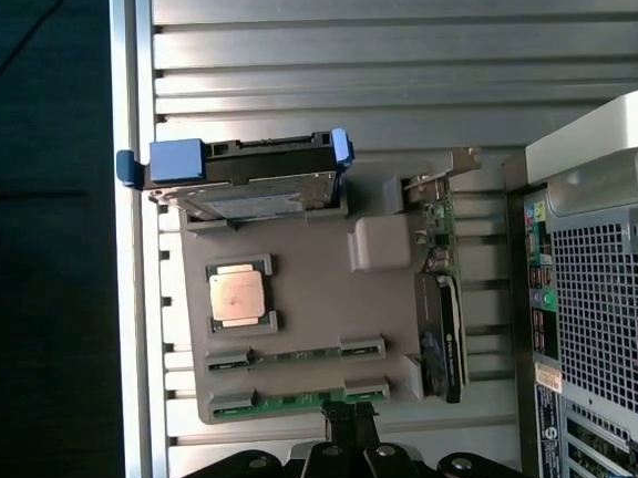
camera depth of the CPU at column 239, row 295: 355 mm
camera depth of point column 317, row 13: 397 mm
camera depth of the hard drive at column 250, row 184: 229 mm
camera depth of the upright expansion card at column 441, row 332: 298 mm
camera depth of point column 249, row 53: 393 mm
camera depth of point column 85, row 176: 1256 mm
